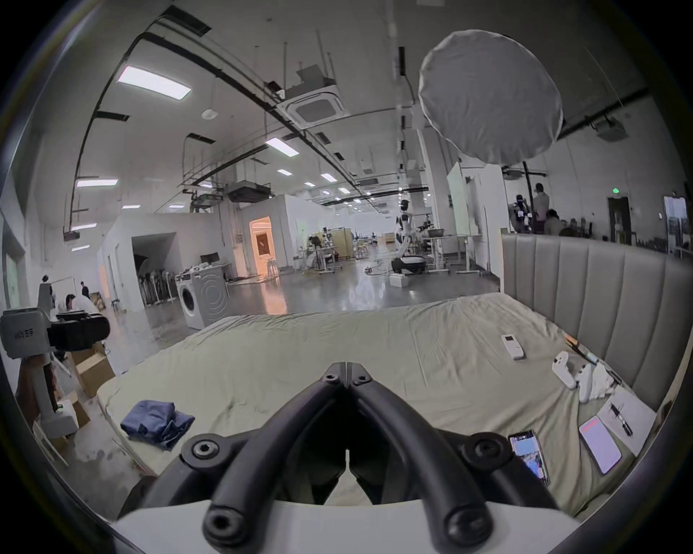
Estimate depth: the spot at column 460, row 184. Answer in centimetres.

Around 333.0 cm.

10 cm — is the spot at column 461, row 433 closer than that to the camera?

no

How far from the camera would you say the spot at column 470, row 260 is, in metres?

Around 4.102 m.

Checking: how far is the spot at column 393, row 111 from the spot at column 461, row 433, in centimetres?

Approximately 759.2 cm.

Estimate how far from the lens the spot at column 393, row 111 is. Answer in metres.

It's roughly 5.126 m from the lens.

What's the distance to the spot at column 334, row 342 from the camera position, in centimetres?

It's about 83.8 cm away.

